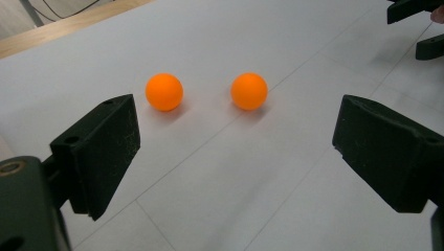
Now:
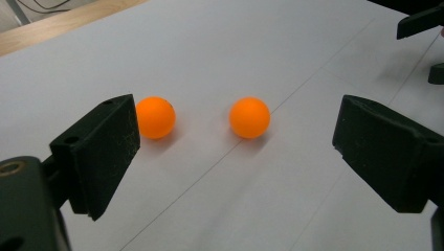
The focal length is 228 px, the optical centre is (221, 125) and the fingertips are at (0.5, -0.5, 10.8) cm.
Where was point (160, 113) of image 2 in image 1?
[169, 88]
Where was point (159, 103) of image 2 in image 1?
[168, 79]
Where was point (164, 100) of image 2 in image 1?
[173, 77]
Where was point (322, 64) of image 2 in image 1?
[318, 49]
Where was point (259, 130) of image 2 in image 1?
[258, 102]
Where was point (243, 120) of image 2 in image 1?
[243, 93]
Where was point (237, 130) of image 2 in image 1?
[238, 102]
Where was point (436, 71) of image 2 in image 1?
[421, 46]
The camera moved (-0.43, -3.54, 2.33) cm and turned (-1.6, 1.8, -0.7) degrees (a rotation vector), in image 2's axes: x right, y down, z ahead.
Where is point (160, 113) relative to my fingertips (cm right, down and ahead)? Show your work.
In image 1: (169, 88)
Lens distortion: small
Corrected for the turn = (169, 88) rotated by (1.6, -1.8, 0.7) degrees = (162, 80)
Disparity in y = 80 - 113 = -33 px
Pixels from centre = 80 - 125 = -45 px
Depth = (focal length × move down - pixels from centre × move ahead) / disparity = (228 × (-3.54) - (-45) × 2.33) / (-33) = (-807.12 - (-104.85)) / (-33) = -702.27 / (-33) = 21.3 cm
Right of the camera = (x - centre x) × depth / focal length = (160 - 221) × 21.3 / 228 = -5.7 cm
Down from the camera = (y - centre y) × depth / focal length = (113 - 125) × 21.3 / 228 = -1.1 cm
From the fingertips = (right, down, depth) - fingertips = (-5.7, -1.1, 21.3) - (0.5, -0.5, 10.8) = (-6.2, -0.6, 10.5) cm
If I closed now, would that point be between the fingertips? no
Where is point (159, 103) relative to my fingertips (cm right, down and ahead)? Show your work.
In image 1: (168, 79)
Lens distortion: small
Corrected for the turn = (168, 79) rotated by (1.6, -1.8, 0.7) degrees = (161, 71)
Disparity in y = 71 - 103 = -32 px
Pixels from centre = 71 - 125 = -54 px
Depth = (focal length × move down - pixels from centre × move ahead) / disparity = (228 × (-3.54) - (-54) × 2.33) / (-32) = (-807.12 - (-125.82)) / (-32) = -681.3 / (-32) = 21.3 cm
Right of the camera = (x - centre x) × depth / focal length = (159 - 221) × 21.3 / 228 = -5.8 cm
Down from the camera = (y - centre y) × depth / focal length = (103 - 125) × 21.3 / 228 = -2.1 cm
From the fingertips = (right, down, depth) - fingertips = (-5.8, -2.1, 21.3) - (0.5, -0.5, 10.8) = (-6.3, -1.6, 10.5) cm
If I closed now, would that point be between the fingertips? no
